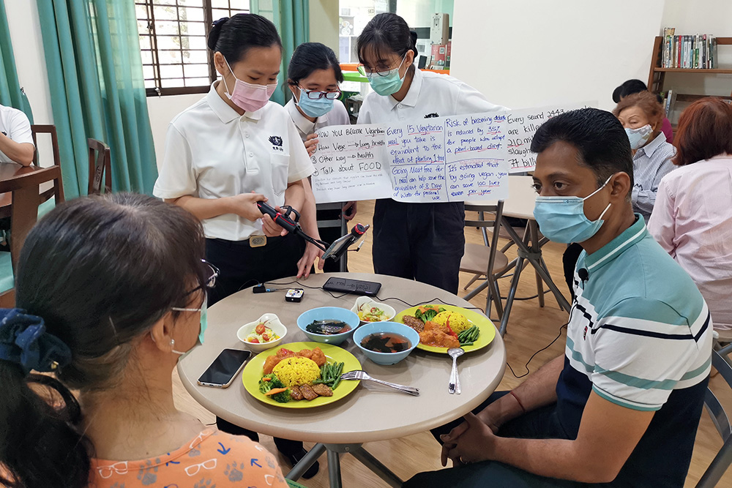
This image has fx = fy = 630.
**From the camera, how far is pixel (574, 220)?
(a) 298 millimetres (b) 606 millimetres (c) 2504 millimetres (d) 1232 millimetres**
(d)

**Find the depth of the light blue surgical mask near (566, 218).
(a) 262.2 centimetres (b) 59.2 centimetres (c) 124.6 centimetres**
(c)

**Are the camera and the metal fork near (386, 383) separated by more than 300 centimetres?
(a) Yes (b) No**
(b)

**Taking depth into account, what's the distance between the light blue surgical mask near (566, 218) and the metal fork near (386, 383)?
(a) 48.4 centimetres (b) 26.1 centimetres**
(a)

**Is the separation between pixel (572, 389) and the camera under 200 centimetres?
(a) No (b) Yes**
(b)

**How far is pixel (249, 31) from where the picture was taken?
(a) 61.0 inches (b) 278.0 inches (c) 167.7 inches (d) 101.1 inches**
(a)

